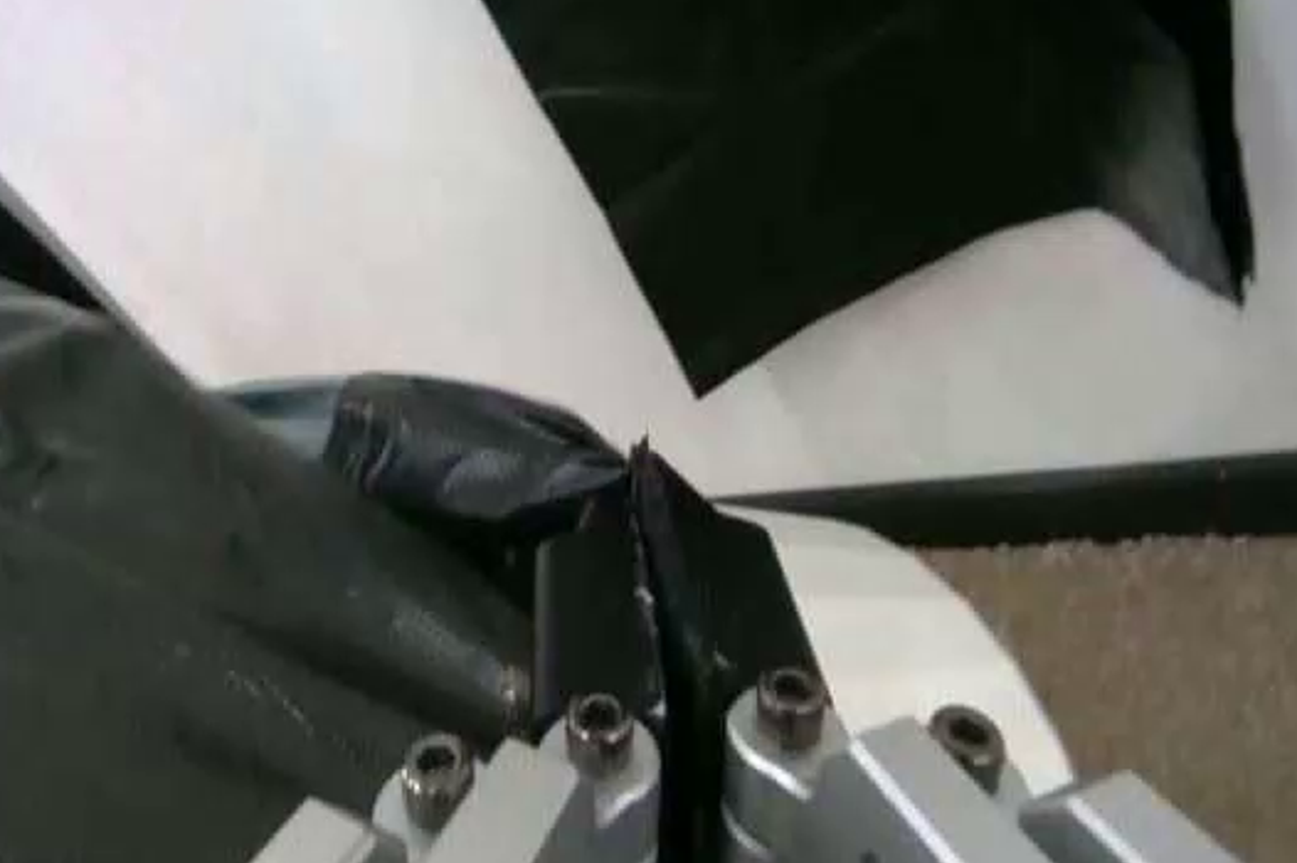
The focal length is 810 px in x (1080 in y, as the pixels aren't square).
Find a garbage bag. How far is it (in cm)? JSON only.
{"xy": [802, 97], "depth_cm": 39.8}
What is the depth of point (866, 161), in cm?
41.2
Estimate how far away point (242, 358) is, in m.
0.822
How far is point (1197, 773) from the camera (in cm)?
46.0
